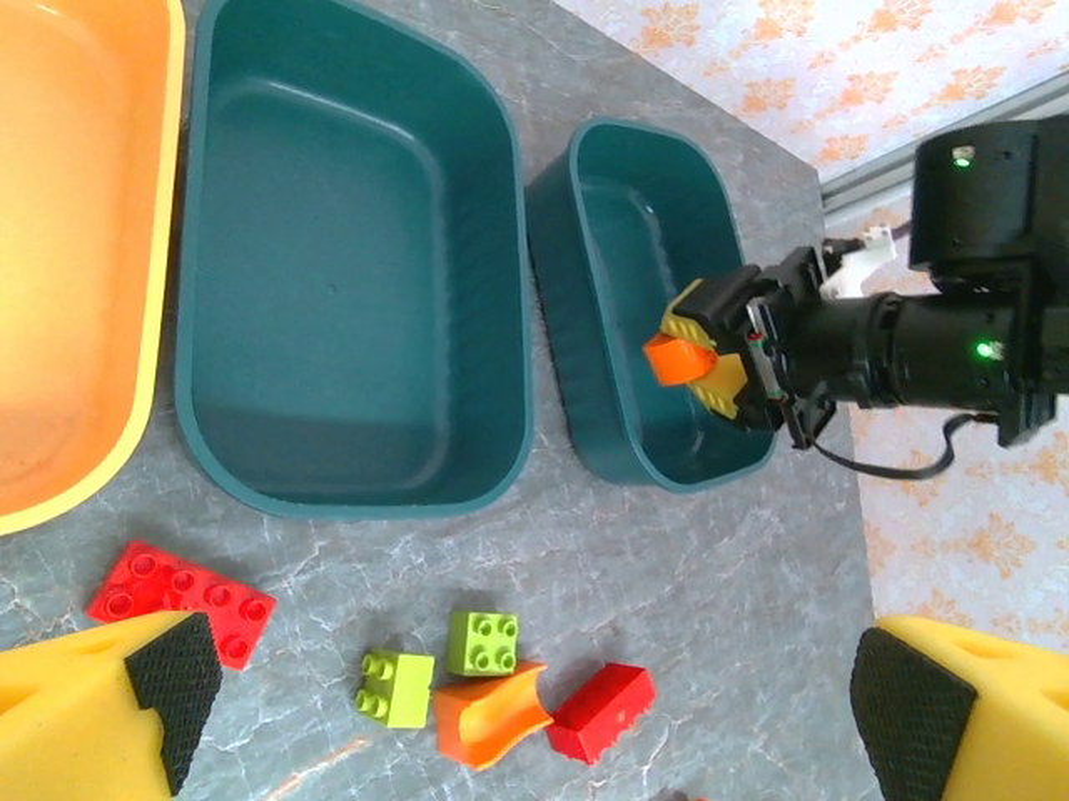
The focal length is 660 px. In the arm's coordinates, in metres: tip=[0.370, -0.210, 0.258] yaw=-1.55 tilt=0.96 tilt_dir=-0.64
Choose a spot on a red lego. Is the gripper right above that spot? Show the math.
Red lego: at (151, 579)
Where the gripper would land: (176, 600)
Gap right in the picture ≈ -0.009 m
Gap up in the picture ≈ 0.008 m
Picture right, in the arm's axes = (cos(yaw), sin(yaw)) = (cos(-1.55), sin(-1.55)) = (0.021, -1.000)
Picture up, in the arm's axes = (-sin(yaw), cos(yaw)) = (1.000, 0.021)
Move = gap right · picture right + gap up · picture up = -0.009 · (0.021, -1.000) + 0.008 · (1.000, 0.021) = (0.008, 0.009) m
Target = tip + move = (0.370, -0.210) + (0.008, 0.009) = (0.378, -0.201) m
Length of the move = √(0.008² + 0.009²) = 0.012 m
Lined up (within 0.02 m)? 0.012 < 0.02, so yes
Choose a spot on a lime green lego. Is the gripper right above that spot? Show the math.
Lime green lego: at (395, 693)
Where the gripper would land: (176, 600)
Gap right in the picture ≈ 0.093 m
Gap up in the picture ≈ -0.044 m
Picture right, in the arm's axes = (cos(yaw), sin(yaw)) = (cos(-1.55), sin(-1.55)) = (0.021, -1.000)
Picture up, in the arm's axes = (-sin(yaw), cos(yaw)) = (1.000, 0.021)
Move = gap right · picture right + gap up · picture up = 0.093 · (0.021, -1.000) + (-0.044) · (1.000, 0.021) = (-0.042, -0.094) m
Target = tip + move = (0.370, -0.210) + (-0.042, -0.094) = (0.328, -0.304) m
Length of the move = √((-0.042)² + (-0.094)²) = 0.103 m
Lined up (within 0.02 m)? 0.103 ≥ 0.02, so no
